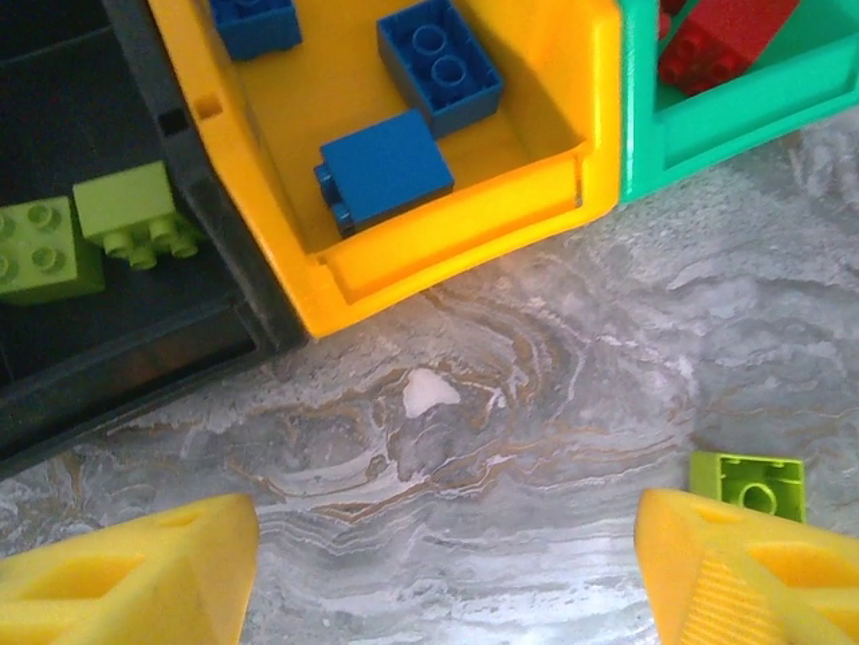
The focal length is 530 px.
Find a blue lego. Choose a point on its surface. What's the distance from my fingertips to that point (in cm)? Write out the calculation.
Where the fingertips would meet: at (443, 521), depth: about 9.3 cm
Blue lego: at (431, 53), depth: about 20.1 cm
Forward = object depth - fingertip depth = 20.1 - 9.3 = 10.8 cm
Right of the fingertips: about -0.3 cm
Down from the fingertips: about -13.9 cm
Distance = sqrt(forward^2 + right^2 + down^2) = sqrt(10.8^2 + (-0.3)^2 + (-13.9)^2) = 17.6 cm
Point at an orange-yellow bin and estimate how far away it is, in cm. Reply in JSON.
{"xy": [534, 168], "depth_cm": 17.5}
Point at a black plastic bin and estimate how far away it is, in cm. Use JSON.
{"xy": [90, 97], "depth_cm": 21.8}
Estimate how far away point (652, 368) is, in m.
0.212
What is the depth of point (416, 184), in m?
0.183
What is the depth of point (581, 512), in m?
0.199
